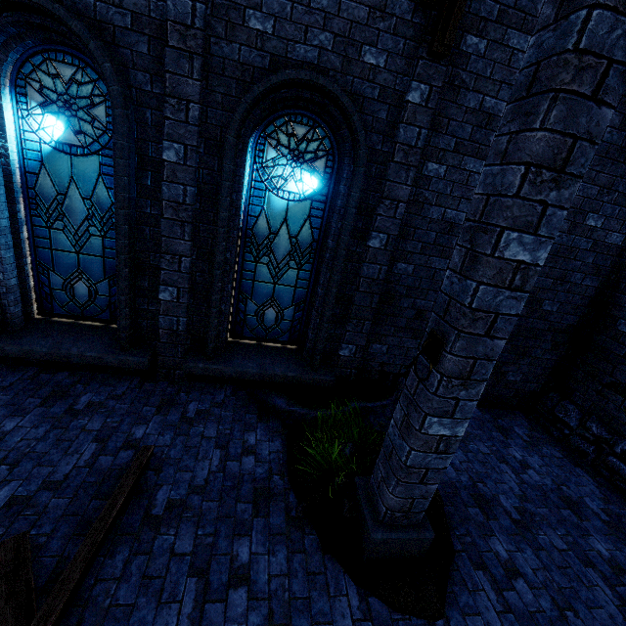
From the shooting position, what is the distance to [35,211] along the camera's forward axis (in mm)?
4484

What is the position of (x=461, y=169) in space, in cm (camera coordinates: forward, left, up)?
(462, -219, 212)

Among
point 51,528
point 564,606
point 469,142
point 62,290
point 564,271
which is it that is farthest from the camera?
point 564,271

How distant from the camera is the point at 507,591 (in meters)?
3.30

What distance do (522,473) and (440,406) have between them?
3693 mm

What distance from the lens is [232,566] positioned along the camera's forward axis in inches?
118

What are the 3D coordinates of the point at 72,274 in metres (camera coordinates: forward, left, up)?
(4.88, 3.74, 0.60)

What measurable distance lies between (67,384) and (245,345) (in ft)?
8.84

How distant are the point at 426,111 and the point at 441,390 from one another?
3.75m

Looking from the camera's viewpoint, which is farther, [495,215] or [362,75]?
[362,75]

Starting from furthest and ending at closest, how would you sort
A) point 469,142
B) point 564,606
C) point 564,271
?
1. point 564,271
2. point 469,142
3. point 564,606

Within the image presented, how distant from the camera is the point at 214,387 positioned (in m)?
5.40

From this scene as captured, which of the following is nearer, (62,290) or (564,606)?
(564,606)

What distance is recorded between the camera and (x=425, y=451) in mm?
2820

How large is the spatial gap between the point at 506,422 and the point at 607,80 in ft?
19.8

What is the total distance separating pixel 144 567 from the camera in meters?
2.86

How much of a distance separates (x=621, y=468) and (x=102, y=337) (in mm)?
8576

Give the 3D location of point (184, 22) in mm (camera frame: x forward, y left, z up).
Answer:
(3549, 1458, 3299)

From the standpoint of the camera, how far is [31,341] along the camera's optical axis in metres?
4.55

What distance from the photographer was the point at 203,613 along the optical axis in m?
2.65

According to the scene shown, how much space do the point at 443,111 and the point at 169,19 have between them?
3.54 m

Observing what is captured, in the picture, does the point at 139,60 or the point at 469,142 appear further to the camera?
the point at 469,142

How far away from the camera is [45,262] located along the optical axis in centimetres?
476
